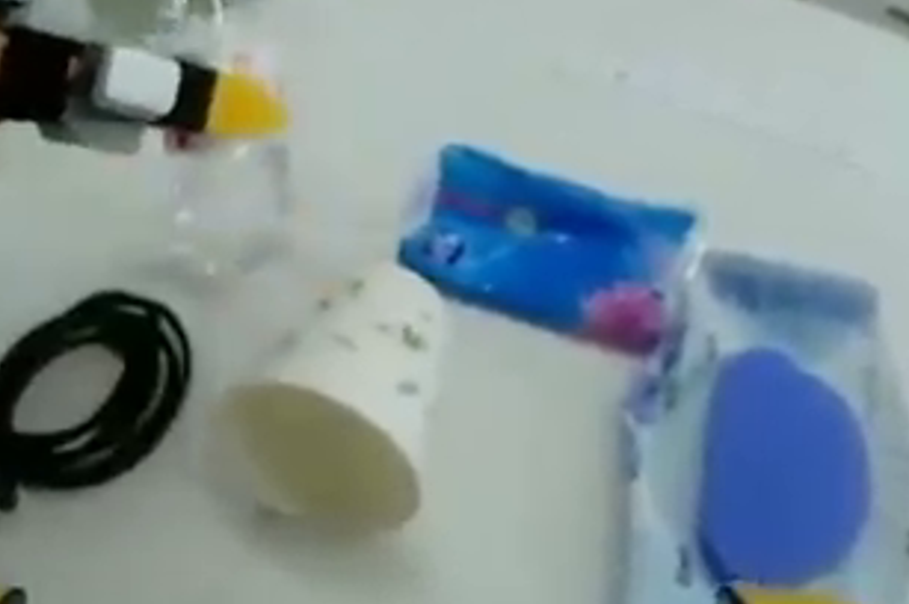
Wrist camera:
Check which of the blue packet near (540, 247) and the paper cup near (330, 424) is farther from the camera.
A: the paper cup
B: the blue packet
B
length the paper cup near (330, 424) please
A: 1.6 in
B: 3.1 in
B
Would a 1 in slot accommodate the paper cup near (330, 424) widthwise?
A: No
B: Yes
A
